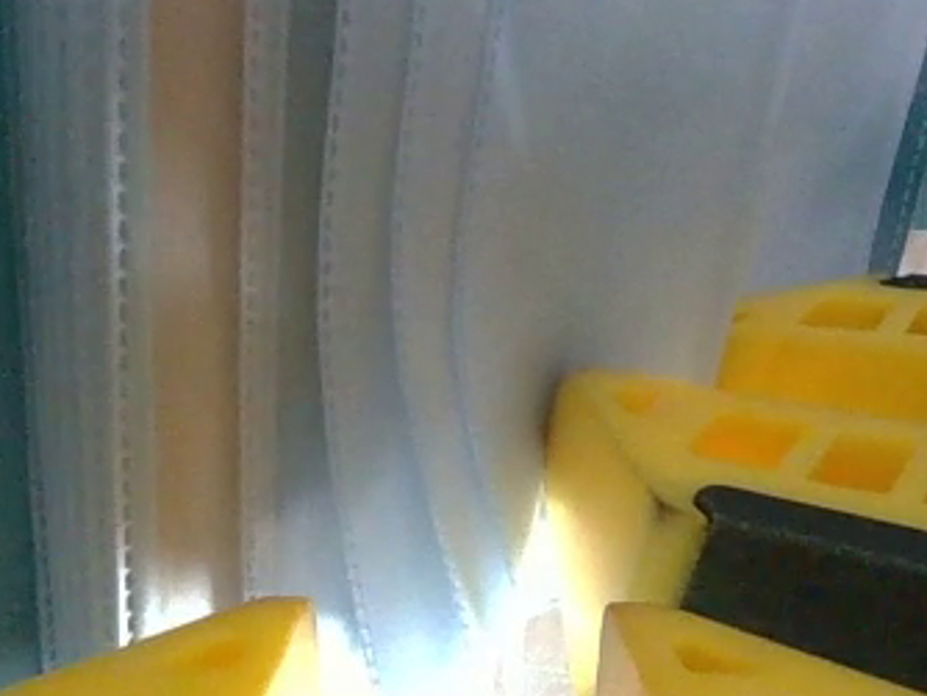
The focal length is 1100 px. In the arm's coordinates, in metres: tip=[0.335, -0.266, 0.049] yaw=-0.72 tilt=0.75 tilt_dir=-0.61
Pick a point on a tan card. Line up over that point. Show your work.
Tan card: pixel (192, 275)
Spot straight below the gripper: (296, 528)
Gap right in the image ~ -0.009 m
Gap up in the image ~ 0.030 m
Image right, in the arm's axes = (cos(yaw), sin(yaw)) = (cos(-0.72), sin(-0.72)) = (0.752, -0.659)
Image up, in the arm's axes = (-sin(yaw), cos(yaw)) = (0.659, 0.752)
Move = gap right * image right + gap up * image up = -0.009 * (0.752, -0.659) + 0.030 * (0.659, 0.752) = (0.013, 0.028) m
Goal = tip + move = (0.335, -0.266) + (0.013, 0.028) = (0.348, -0.238) m
Length of the move = sqrt(0.013**2 + 0.028**2) = 0.031 m
Lined up before moving (within 0.02 m)? 0.031 >= 0.02, so no
